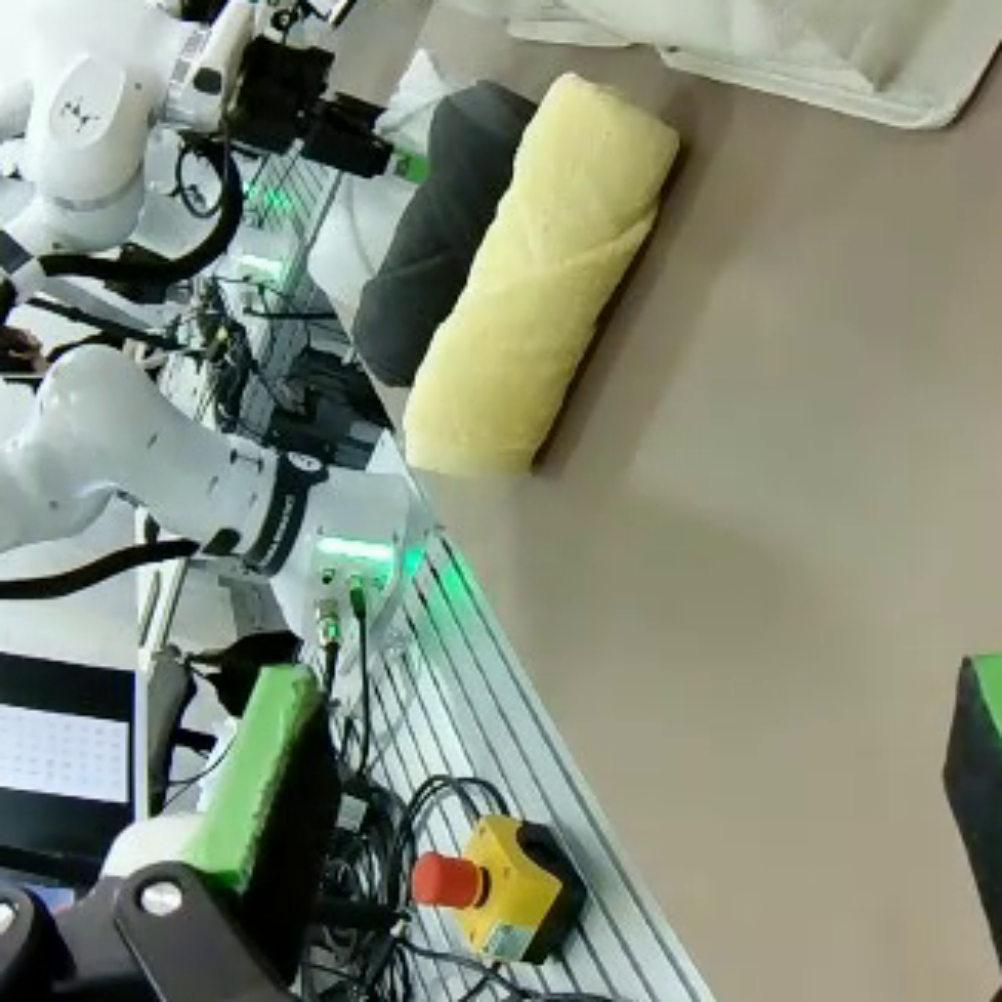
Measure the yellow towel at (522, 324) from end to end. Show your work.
True span ≈ 21.1 cm
Opposite edges: (457, 471), (623, 101)
Span in pixels = √((623 - 457)² + (471 - 101)²) = 406 px
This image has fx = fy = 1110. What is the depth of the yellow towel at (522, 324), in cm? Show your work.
Depth = focal length × true span / span in pixels = 1110 × 21.1 / 406 = 57.7 cm
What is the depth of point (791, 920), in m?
0.36
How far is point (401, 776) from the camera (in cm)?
97.6
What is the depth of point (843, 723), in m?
0.37
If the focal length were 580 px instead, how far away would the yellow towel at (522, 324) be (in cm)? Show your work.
Depth = focal length × true span / span in pixels = 580 × 21.1 / 406 = 30.1 cm
